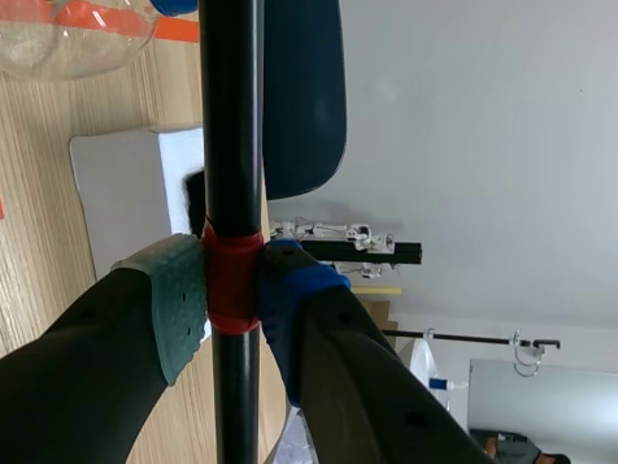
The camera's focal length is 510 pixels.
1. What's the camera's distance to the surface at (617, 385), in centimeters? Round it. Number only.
258
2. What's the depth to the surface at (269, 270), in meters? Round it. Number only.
0.11
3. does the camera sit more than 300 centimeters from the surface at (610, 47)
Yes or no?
no
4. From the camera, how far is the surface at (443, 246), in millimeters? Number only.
2230
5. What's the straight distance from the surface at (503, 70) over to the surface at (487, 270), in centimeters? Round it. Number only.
88
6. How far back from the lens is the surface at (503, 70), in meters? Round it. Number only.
1.74
